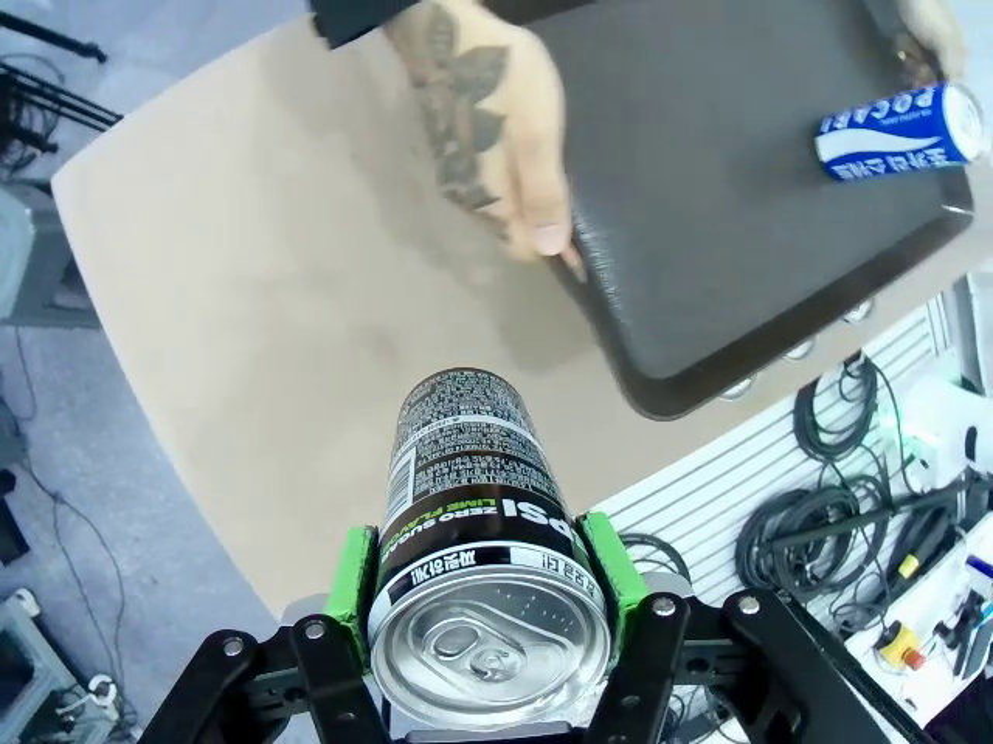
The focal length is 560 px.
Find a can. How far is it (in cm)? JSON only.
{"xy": [487, 628], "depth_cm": 10.6}
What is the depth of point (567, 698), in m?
0.108
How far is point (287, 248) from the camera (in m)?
0.498
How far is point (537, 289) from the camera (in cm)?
53.4
